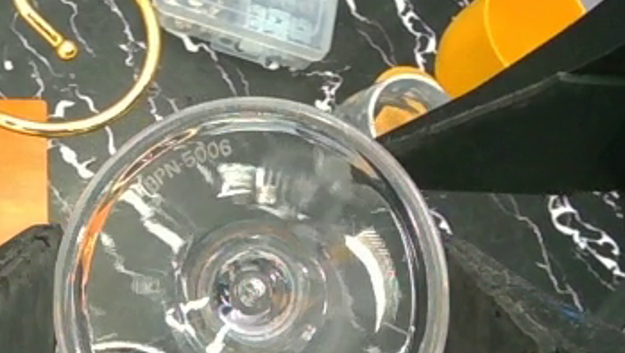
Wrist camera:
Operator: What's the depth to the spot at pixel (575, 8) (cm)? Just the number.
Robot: 52.2
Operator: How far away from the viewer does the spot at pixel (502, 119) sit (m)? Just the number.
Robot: 0.200
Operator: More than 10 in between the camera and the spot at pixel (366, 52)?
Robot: Yes
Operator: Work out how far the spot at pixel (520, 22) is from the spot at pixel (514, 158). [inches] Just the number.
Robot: 13.4
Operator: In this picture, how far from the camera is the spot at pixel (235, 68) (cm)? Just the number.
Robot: 59.7
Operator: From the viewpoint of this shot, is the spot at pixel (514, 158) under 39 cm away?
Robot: Yes
